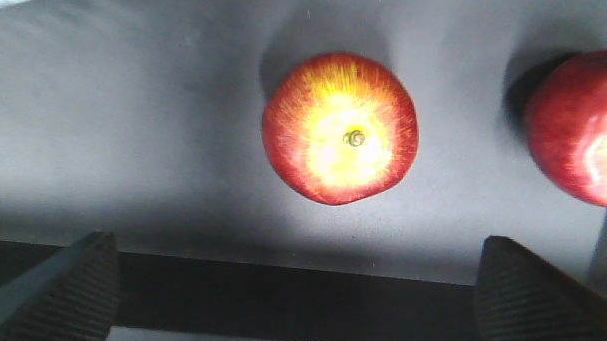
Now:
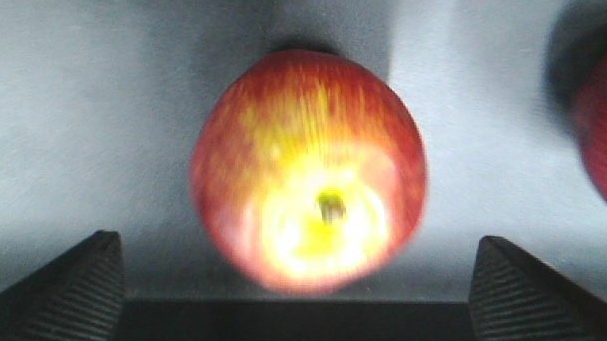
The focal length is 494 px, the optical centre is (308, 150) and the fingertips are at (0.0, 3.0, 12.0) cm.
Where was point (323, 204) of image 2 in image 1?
[350, 133]
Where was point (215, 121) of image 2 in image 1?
[283, 85]
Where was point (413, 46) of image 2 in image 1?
[411, 68]
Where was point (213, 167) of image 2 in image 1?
[281, 108]
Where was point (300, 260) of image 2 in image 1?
[333, 171]
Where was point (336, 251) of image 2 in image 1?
[357, 168]
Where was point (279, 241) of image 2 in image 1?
[320, 157]
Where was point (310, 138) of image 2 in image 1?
[345, 87]
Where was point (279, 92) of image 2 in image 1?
[327, 63]
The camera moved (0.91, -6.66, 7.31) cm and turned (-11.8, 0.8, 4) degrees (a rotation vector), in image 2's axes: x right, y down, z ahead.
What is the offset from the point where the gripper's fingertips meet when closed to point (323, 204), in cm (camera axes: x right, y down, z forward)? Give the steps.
In image 1: (350, 133)
Lens distortion: small
Without the rotation = (350, 133) rotated by (11.8, -0.8, -4) degrees = (339, 26)
Parallax in y = 26 − 204 = -178 px
Pixels from centre = 26 − 150 = -124 px
Depth = (focal length × move down − pixels from centre × move ahead) / parallax = (494 × (-6.66) − (-124) × 7.31) / (-178) = (-3290.04 − (-906.44)) / (-178) = -2383.6 / (-178) = 13.4 cm
Right of the camera = (x − centre x) × depth / focal length = (323 − 308) × 13.4 / 494 = 0.4 cm
Down from the camera = (y − centre y) × depth / focal length = (204 − 150) × 13.4 / 494 = 1.5 cm
Offset = (right, down, depth) − fingertips = (0.4, 1.5, 13.4) − (0.0, 3.0, 12.0) = (0.4, -1.5, 1.4) cm
Would closing now pinch that exact spot? no
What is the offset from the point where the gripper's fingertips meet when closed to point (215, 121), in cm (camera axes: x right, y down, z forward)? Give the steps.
In image 1: (283, 85)
Lens distortion: small
Without the rotation = (283, 85) rotated by (11.8, -0.8, -4) degrees = (266, -21)
Parallax in y = -21 − 121 = -142 px
Pixels from centre = -21 − 150 = -171 px
Depth = (focal length × move down − pixels from centre × move ahead) / parallax = (494 × (-6.66) − (-171) × 7.31) / (-142) = (-3290.04 − (-1250.01)) / (-142) = -2040.03 / (-142) = 14.4 cm
Right of the camera = (x − centre x) × depth / focal length = (215 − 308) × 14.4 / 494 = -2.7 cm
Down from the camera = (y − centre y) × depth / focal length = (121 − 150) × 14.4 / 494 = -0.8 cm
Offset = (right, down, depth) − fingertips = (-2.7, -0.8, 14.4) − (0.0, 3.0, 12.0) = (-2.7, -3.8, 2.4) cm
Would closing now pinch that exact spot? no
